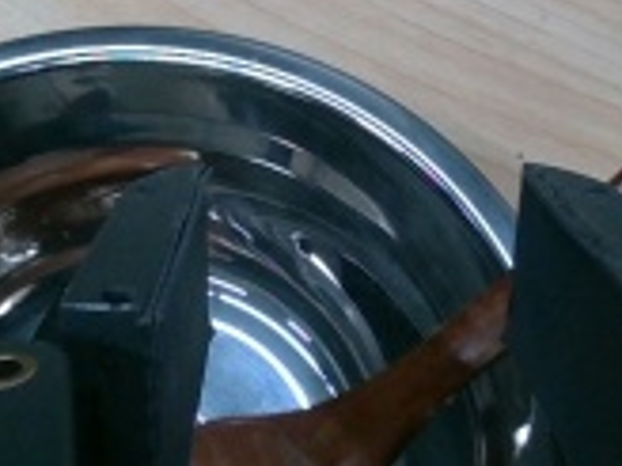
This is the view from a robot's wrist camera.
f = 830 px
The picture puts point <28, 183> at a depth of 145 mm.
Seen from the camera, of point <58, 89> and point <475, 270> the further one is point <58, 89>.
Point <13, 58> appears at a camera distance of 134 mm.
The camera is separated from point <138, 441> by 74 mm.
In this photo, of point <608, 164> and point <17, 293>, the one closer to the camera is point <17, 293>.
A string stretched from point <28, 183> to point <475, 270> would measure 80 mm.
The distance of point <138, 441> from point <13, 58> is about 84 mm.
